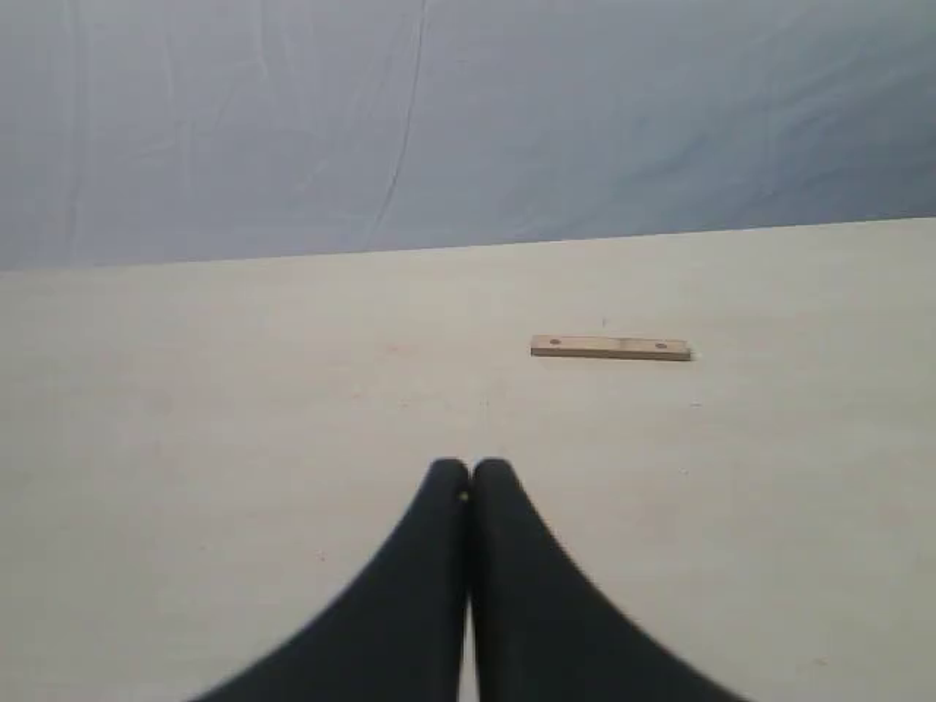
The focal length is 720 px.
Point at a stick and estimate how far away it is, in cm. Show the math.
Location: (609, 348)
Edges: (530, 345), (690, 350)
Size in the image = sqrt((690 - 530)**2 + (350 - 345)**2) = 160 px
Actual size ~ 11.5 cm
Distance = focal length * actual size / size in the image = 720 * 11.5 / 160 = 51.8 cm
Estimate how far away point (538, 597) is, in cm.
7.6
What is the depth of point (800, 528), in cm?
37.0
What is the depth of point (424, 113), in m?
0.791
